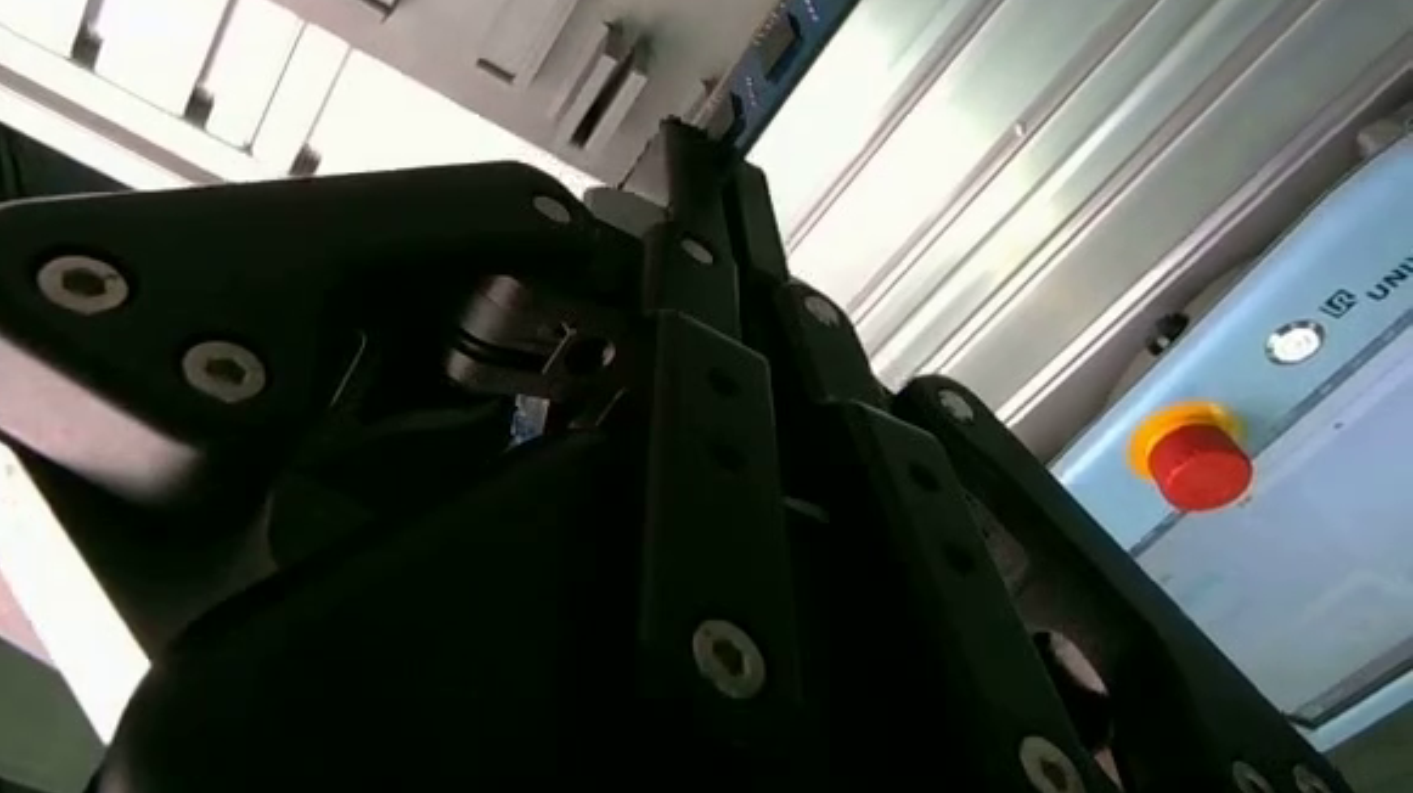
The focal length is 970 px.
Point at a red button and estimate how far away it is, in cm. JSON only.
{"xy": [1200, 465], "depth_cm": 31.0}
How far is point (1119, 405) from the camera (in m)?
0.330
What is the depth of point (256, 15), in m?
0.311
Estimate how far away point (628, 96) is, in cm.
28.7
